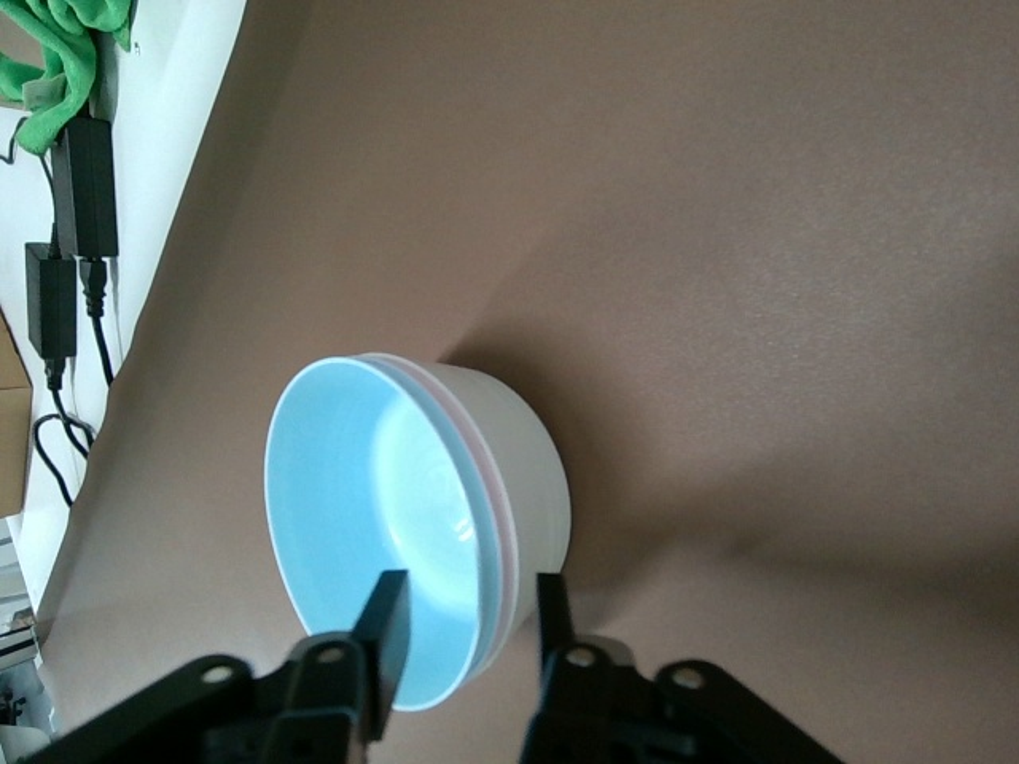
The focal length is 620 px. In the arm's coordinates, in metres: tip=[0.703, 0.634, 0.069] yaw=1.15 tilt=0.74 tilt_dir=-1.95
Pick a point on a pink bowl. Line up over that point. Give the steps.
Pink bowl: pixel (492, 487)
Where the gripper would land: (614, 533)
Offset right in the picture ≈ -0.012 m
Offset up in the picture ≈ 0.026 m
Picture right, in the arm's axes = (cos(yaw), sin(yaw)) = (cos(1.15), sin(1.15)) = (0.408, 0.913)
Picture up, in the arm's axes = (-sin(yaw), cos(yaw)) = (-0.913, 0.408)
Move = offset right × picture right + offset up × picture up = -0.012 × (0.408, 0.913) + 0.026 × (-0.913, 0.408) = (-0.029, 0.000) m
Goal = tip + move = (0.703, 0.634) + (-0.029, 0.000) = (0.674, 0.634) m
Length of the move = √((-0.029)² + 0.000²) = 0.029 m
Lined up to begin with (within 0.02 m)? 0.029 ≥ 0.02, so no
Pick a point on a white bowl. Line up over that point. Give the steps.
White bowl: pixel (519, 444)
Where the gripper would land: (614, 533)
Offset right in the picture ≈ -0.020 m
Offset up in the picture ≈ 0.034 m
Picture right, in the arm's axes = (cos(yaw), sin(yaw)) = (cos(1.15), sin(1.15)) = (0.408, 0.913)
Picture up, in the arm's axes = (-sin(yaw), cos(yaw)) = (-0.913, 0.408)
Move = offset right × picture right + offset up × picture up = -0.020 × (0.408, 0.913) + 0.034 × (-0.913, 0.408) = (-0.039, -0.004) m
Goal = tip + move = (0.703, 0.634) + (-0.039, -0.004) = (0.664, 0.630) m
Length of the move = √((-0.039)² + (-0.004)²) = 0.039 m
Lined up to begin with (within 0.02 m)? 0.039 ≥ 0.02, so no
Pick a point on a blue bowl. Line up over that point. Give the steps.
Blue bowl: pixel (370, 526)
Where the gripper would land: (614, 533)
Offset right in the picture ≈ -0.105 m
Offset up in the picture ≈ -0.015 m
Picture right, in the arm's axes = (cos(yaw), sin(yaw)) = (cos(1.15), sin(1.15)) = (0.408, 0.913)
Picture up, in the arm's axes = (-sin(yaw), cos(yaw)) = (-0.913, 0.408)
Move = offset right × picture right + offset up × picture up = -0.105 × (0.408, 0.913) + (-0.015) × (-0.913, 0.408) = (-0.029, -0.102) m
Goal = tip + move = (0.703, 0.634) + (-0.029, -0.102) = (0.674, 0.532) m
Length of the move = √((-0.029)² + (-0.102)²) = 0.106 m
Lined up to begin with (within 0.02 m)? 0.106 ≥ 0.02, so no
